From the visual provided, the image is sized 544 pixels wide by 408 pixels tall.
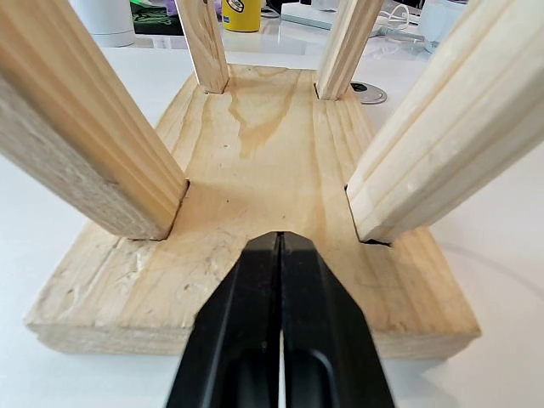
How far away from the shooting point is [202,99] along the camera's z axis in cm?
20.8

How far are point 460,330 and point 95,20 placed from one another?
48.9 cm

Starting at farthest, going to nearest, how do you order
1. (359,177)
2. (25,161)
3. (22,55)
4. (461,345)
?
(359,177) → (461,345) → (25,161) → (22,55)

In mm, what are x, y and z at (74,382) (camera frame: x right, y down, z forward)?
(-75, 59, 94)

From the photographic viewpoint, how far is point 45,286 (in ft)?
0.301

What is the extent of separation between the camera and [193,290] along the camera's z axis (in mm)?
94

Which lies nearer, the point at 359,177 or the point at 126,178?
the point at 126,178

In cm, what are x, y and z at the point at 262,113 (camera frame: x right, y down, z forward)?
(-1.2, -8.4, 19.9)

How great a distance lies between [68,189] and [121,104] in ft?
0.109

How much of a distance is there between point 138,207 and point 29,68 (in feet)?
0.151

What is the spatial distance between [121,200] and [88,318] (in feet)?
0.135

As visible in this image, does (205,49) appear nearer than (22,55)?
No

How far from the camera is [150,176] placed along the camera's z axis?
9.8 cm

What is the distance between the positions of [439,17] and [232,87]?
434mm

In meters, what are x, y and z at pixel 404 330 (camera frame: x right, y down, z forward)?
(0.044, 0.038, 0.090)

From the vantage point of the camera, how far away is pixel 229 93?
0.218 meters

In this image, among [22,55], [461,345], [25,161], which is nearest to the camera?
[22,55]

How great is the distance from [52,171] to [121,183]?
0.060 feet

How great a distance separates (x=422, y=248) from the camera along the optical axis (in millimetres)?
114

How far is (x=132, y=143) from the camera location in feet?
0.289

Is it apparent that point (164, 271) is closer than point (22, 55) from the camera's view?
No

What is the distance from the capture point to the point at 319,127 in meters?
0.189

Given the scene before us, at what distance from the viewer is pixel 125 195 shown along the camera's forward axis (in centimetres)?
8.5
